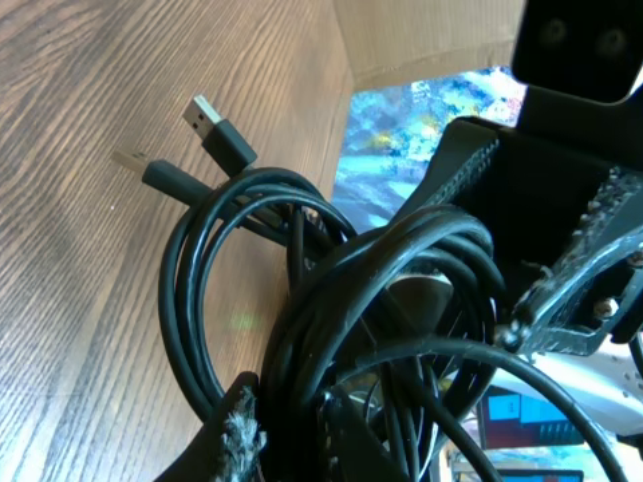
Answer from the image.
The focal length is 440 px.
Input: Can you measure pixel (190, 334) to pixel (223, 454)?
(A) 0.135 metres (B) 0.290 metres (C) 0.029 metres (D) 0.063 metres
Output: (D) 0.063 metres
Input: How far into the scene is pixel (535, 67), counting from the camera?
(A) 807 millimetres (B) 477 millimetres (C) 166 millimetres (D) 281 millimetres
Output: (C) 166 millimetres
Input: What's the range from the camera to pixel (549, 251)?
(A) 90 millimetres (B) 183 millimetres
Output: (B) 183 millimetres
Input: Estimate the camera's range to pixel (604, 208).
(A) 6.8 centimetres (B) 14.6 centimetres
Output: (B) 14.6 centimetres
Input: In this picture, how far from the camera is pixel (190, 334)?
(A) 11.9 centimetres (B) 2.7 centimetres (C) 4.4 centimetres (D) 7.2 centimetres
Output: (A) 11.9 centimetres
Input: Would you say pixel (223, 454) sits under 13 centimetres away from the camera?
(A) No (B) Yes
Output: (B) Yes
